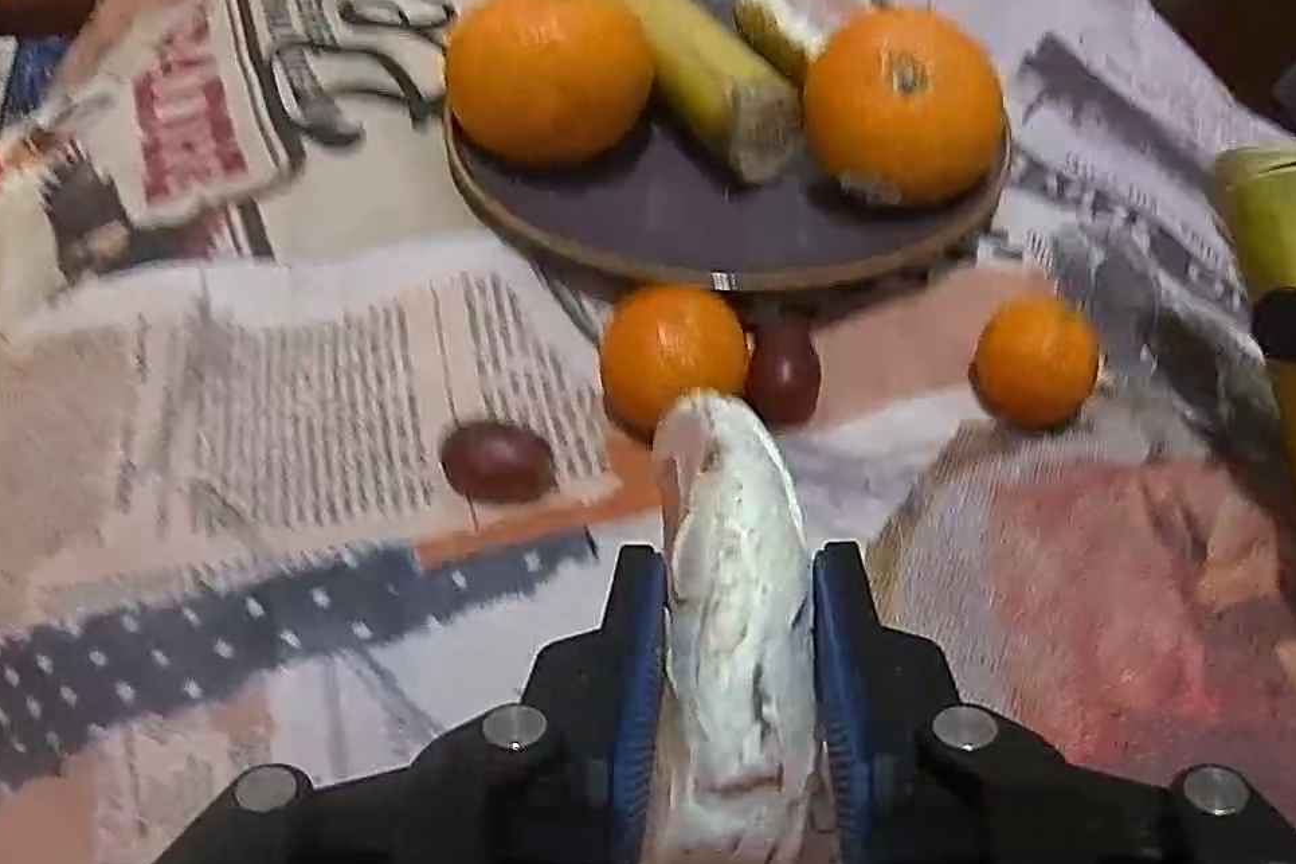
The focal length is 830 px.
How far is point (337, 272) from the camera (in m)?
0.215
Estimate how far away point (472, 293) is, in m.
0.219
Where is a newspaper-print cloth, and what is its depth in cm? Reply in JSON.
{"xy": [126, 528], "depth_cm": 15.1}
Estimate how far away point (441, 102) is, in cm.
27.8
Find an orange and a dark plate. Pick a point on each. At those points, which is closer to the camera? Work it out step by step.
Orange: at (544, 67), depth ≈ 22.4 cm
Dark plate: at (649, 212), depth ≈ 24.9 cm
Depths: 22.4 < 24.9
Closer: orange
